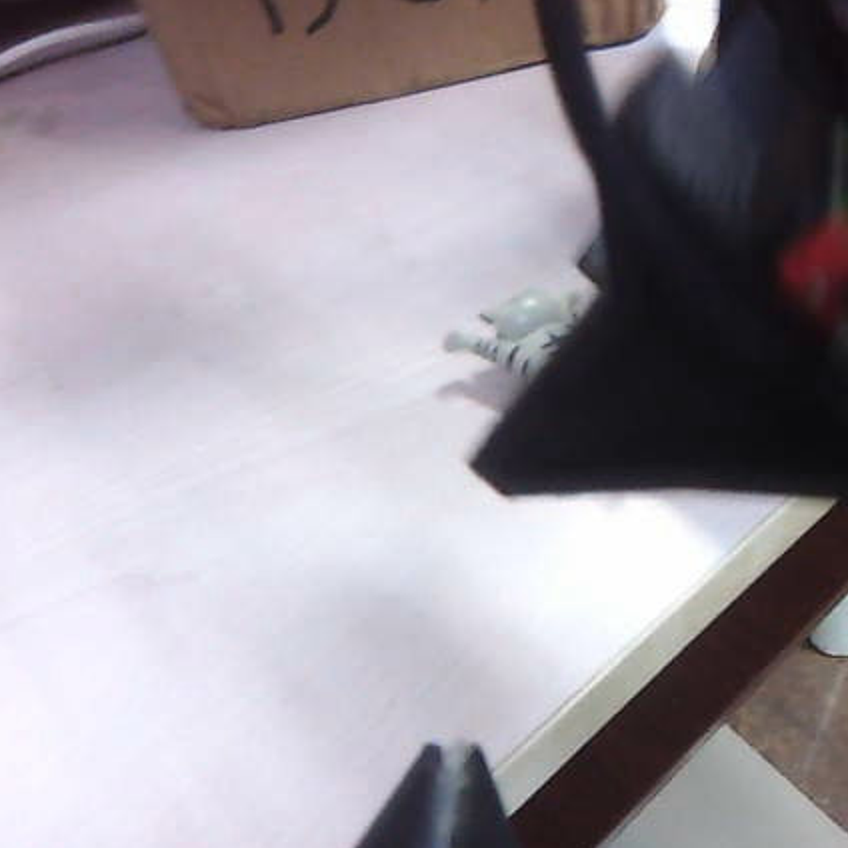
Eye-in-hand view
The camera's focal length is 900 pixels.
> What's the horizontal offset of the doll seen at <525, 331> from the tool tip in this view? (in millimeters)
3 mm to the right
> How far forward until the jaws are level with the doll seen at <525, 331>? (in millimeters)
146 mm
